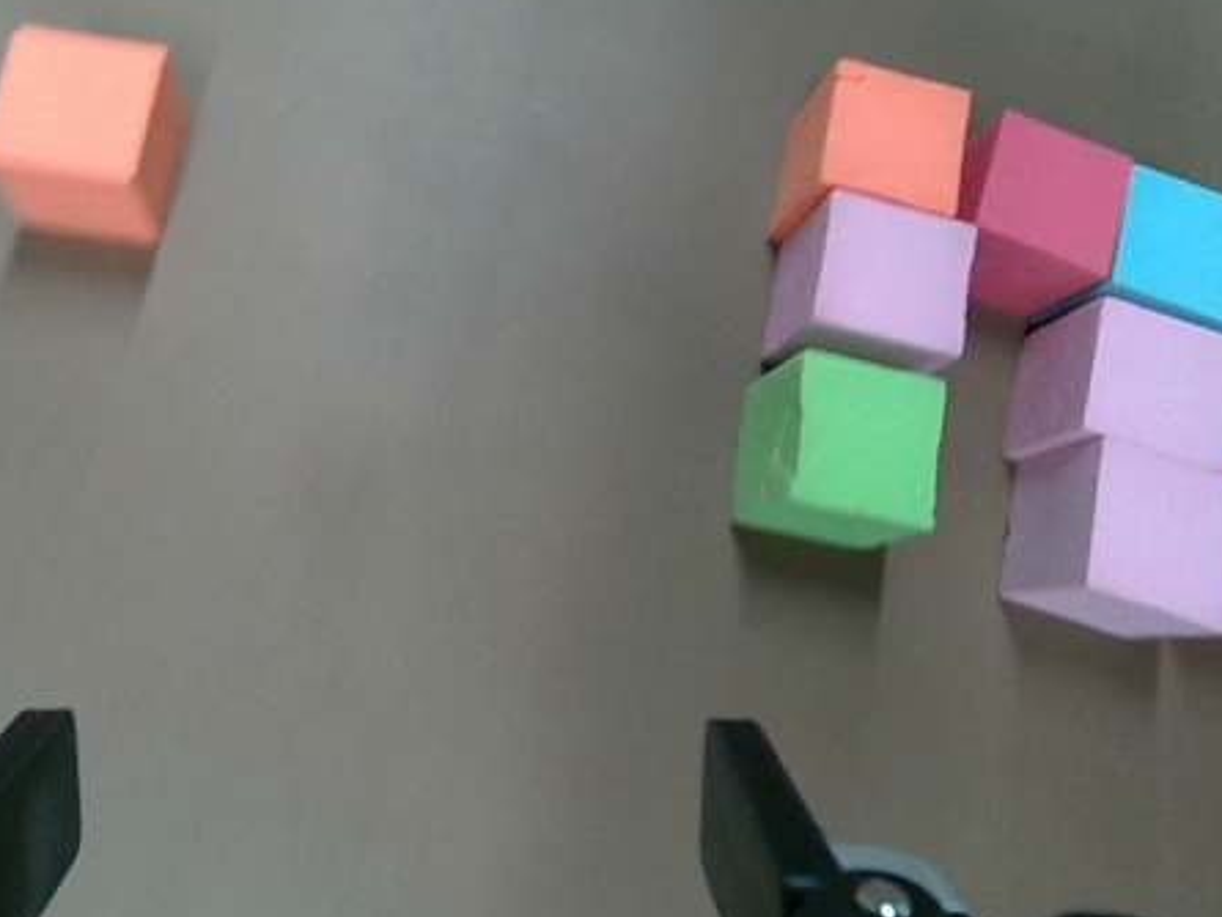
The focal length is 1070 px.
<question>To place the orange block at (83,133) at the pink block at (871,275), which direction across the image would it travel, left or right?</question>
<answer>right</answer>
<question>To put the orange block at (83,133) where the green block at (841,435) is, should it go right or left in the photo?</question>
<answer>right</answer>
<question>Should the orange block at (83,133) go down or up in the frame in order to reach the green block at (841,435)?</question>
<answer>down</answer>
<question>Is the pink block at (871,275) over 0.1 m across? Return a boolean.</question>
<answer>false</answer>
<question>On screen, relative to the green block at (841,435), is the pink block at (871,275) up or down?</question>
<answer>up</answer>
